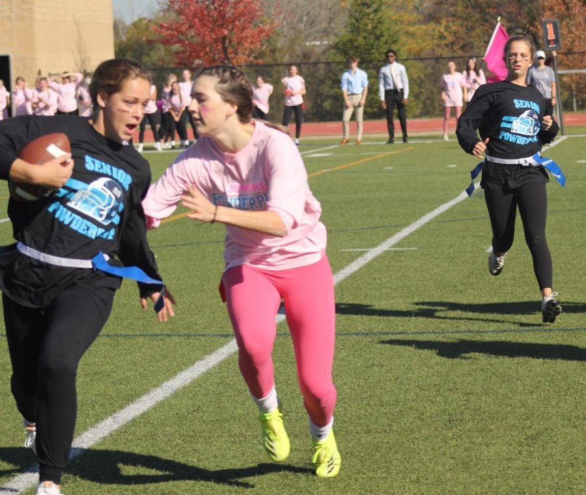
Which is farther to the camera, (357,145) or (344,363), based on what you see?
(357,145)

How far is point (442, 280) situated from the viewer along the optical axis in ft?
31.4

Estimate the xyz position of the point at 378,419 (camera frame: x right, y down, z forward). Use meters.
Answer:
(0.44, 0.88, 5.60)

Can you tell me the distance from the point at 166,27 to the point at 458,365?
4797 centimetres

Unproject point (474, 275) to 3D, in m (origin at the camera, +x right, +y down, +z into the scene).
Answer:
(1.62, 0.25, 9.77)

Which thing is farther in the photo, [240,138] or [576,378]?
[576,378]

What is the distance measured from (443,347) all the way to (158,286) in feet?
9.47

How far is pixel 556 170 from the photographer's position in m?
7.65

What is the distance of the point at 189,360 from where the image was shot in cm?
695

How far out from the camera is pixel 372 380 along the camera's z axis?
6.38 metres

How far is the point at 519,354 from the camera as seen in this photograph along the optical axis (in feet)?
22.5

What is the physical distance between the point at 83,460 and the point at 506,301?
4.40 meters

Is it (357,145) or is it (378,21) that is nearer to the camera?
(357,145)

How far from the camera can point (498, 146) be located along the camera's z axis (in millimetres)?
7957

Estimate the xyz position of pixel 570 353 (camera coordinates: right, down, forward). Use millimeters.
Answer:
(1723, 658, 6824)

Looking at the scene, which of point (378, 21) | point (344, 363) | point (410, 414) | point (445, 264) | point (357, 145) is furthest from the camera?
point (378, 21)

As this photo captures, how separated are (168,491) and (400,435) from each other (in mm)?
1245

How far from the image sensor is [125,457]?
5.11 metres

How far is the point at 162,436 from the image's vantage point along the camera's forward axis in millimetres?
5410

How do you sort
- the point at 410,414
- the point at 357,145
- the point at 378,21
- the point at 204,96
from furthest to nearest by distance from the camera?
the point at 378,21 → the point at 357,145 → the point at 410,414 → the point at 204,96

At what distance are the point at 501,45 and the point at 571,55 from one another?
64.0ft

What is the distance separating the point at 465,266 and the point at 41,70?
35.6 meters

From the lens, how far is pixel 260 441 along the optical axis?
210 inches
